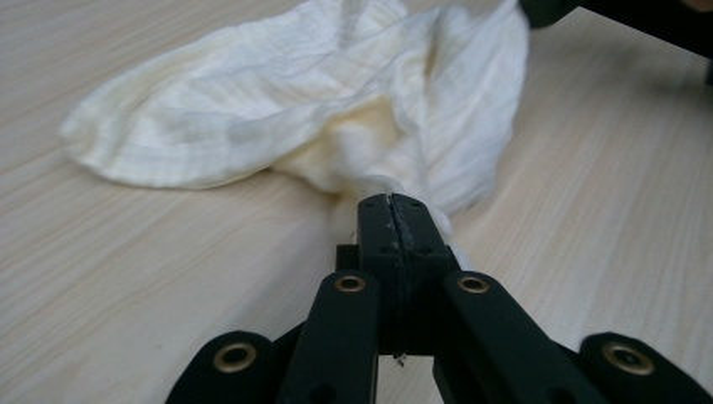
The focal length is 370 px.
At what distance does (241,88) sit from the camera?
221 millimetres

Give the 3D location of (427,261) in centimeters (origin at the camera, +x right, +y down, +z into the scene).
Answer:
(1.6, 1.3, 8.2)

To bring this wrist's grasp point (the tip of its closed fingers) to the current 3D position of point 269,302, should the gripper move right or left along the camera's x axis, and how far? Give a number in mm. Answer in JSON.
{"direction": "left", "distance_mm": 47}

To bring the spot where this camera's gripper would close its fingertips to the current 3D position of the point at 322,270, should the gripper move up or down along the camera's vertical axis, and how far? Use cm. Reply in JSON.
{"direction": "down", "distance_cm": 2.4}

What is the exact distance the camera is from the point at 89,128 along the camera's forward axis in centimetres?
20.2

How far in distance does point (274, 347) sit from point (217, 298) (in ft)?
0.356

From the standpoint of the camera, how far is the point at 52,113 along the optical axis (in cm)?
20.8

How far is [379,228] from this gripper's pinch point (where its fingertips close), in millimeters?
19

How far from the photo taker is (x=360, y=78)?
0.732ft

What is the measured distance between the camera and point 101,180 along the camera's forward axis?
18.6cm

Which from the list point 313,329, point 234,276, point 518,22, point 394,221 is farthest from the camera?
point 518,22

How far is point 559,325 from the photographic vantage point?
162 mm

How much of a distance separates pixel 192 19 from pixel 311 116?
0.518 feet

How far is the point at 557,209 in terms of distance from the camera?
0.646 feet

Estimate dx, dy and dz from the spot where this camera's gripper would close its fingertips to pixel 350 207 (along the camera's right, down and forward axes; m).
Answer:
(-0.013, -0.005, 0.070)

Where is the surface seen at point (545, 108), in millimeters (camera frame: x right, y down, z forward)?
(126, -62, 242)

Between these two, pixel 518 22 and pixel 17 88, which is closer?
pixel 518 22

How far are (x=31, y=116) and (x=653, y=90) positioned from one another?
1.325 feet

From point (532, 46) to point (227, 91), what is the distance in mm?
228

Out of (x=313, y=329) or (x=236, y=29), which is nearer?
(x=313, y=329)

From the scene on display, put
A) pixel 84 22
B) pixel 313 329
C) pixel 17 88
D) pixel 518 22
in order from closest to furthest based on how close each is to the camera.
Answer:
pixel 313 329
pixel 518 22
pixel 17 88
pixel 84 22

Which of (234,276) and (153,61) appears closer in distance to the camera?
(234,276)

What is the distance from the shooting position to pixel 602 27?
0.989ft

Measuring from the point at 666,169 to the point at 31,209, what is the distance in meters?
0.349

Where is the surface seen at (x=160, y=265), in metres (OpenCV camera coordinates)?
(-0.089, 0.028, 0.164)

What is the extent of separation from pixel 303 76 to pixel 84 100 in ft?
0.426

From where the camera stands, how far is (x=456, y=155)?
177 mm
